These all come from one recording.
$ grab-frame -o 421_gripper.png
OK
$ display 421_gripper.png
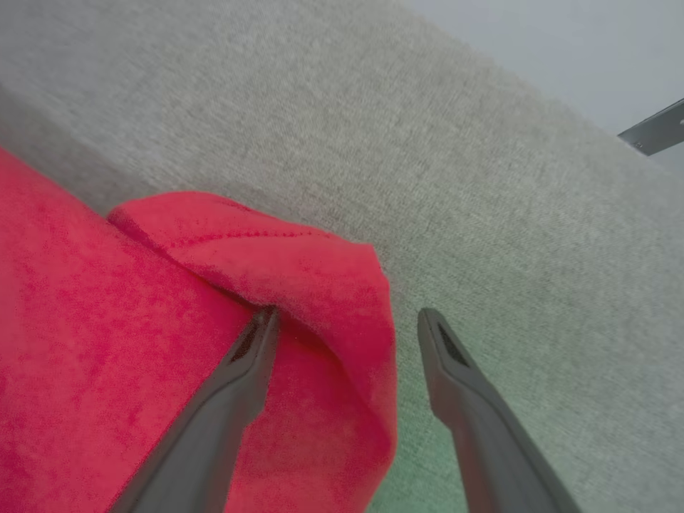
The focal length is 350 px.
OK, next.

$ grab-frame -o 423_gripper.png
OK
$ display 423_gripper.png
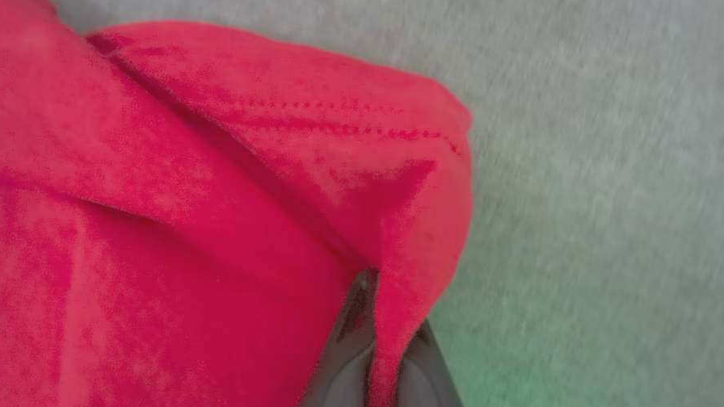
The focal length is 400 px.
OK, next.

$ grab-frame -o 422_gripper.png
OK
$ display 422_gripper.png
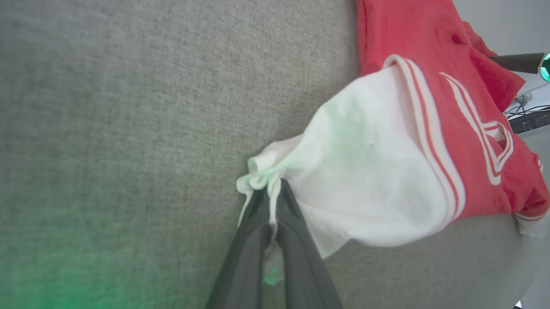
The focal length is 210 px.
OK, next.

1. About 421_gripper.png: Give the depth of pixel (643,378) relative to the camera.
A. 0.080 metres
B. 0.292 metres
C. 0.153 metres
C
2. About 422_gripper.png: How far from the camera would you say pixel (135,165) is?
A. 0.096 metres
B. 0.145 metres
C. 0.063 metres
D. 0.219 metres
C
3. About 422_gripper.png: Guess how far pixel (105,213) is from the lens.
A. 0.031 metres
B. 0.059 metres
B
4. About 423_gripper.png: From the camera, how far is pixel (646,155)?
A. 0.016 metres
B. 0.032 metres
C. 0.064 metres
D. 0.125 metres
D
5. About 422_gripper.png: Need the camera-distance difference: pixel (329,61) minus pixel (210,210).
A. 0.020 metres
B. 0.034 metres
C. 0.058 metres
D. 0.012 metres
B
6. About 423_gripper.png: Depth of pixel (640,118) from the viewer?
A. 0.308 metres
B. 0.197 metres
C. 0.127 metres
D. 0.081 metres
C
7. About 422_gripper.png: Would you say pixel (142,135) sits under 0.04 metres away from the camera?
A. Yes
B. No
B
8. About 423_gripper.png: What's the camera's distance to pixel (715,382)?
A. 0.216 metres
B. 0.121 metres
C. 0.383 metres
B
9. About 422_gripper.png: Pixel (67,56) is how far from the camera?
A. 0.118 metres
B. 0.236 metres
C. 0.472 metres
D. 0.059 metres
D
